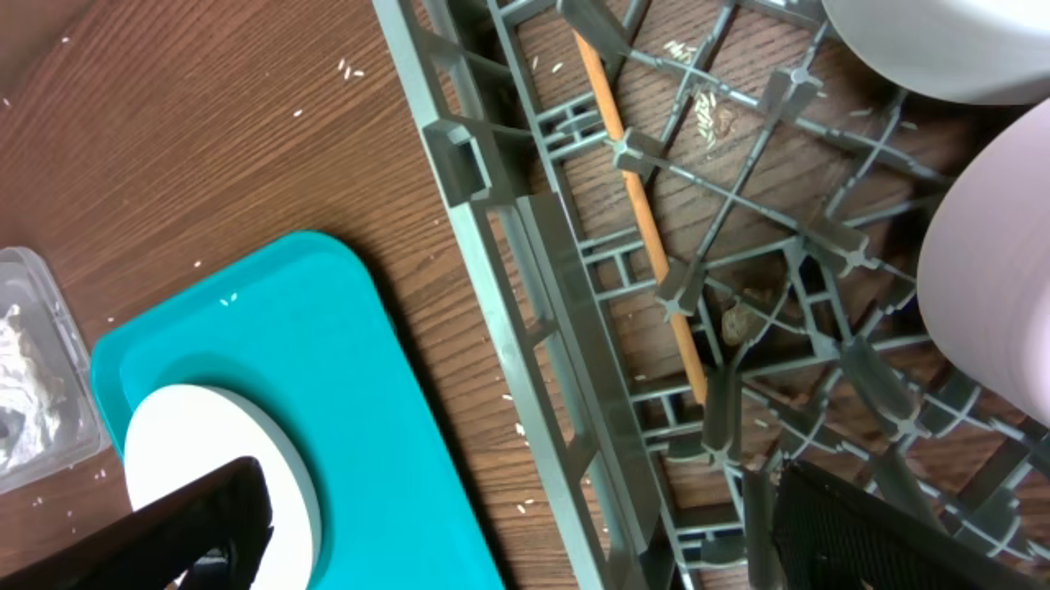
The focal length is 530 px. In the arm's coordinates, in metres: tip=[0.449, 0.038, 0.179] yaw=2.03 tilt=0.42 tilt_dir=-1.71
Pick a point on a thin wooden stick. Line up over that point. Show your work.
Thin wooden stick: at (593, 63)
Where the gripper would land: (650, 296)
Offset right in the image ≈ -0.027 m
Offset up in the image ≈ 0.106 m
Image right, in the arm's axes = (cos(yaw), sin(yaw)) = (cos(2.03), sin(2.03)) = (-0.443, 0.896)
Image up, in the arm's axes = (-sin(yaw), cos(yaw)) = (-0.896, -0.443)
Move = offset right × image right + offset up × image up = -0.027 × (-0.443, 0.896) + 0.106 × (-0.896, -0.443) = (-0.083, -0.071) m
Target = tip + move = (0.449, 0.038) + (-0.083, -0.071) = (0.366, -0.033) m
Length of the move = √((-0.083)² + (-0.071)²) = 0.109 m
Lined up already (within 0.02 m)? 0.109 ≥ 0.02, so no
